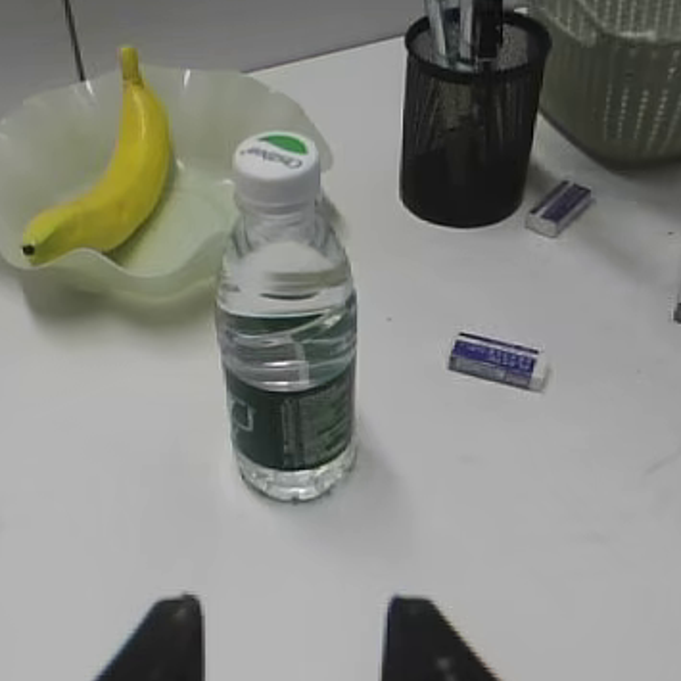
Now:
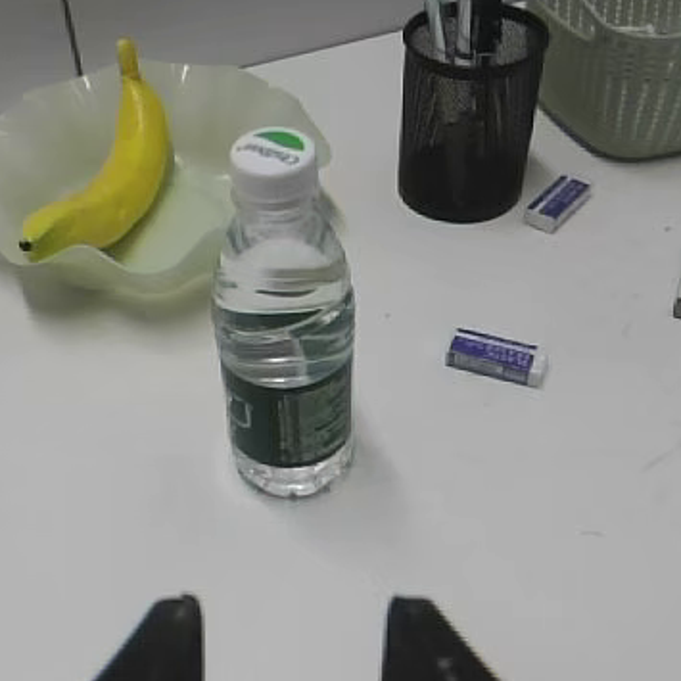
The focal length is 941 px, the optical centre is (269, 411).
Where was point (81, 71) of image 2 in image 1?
[83, 77]
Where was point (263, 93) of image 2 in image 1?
[265, 97]
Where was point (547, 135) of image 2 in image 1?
[548, 140]
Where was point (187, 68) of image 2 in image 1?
[189, 73]
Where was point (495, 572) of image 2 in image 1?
[497, 576]
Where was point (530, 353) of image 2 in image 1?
[532, 358]
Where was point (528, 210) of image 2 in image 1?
[530, 214]
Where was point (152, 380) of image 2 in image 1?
[154, 384]
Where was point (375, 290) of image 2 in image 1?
[375, 293]
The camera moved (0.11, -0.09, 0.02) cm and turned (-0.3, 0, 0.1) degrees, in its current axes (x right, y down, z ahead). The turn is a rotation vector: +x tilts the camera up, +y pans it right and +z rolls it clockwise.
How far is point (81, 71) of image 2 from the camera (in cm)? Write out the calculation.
Same point in image 1: (83, 77)
Lens distortion: small
Without the rotation = (83, 77) rotated by (0.3, 0, -0.1) degrees = (82, 72)
Shift in x = 82 − 81 = 1 px, too small to triangulate
Estimated depth ≈ 68.3 cm
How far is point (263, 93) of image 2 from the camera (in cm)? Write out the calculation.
Same point in image 1: (265, 97)
Lens distortion: small
Without the rotation = (265, 97) rotated by (0.3, 0, -0.1) degrees = (264, 92)
Shift in x = 264 − 263 = 1 px, too small to triangulate
Estimated depth ≈ 60.3 cm
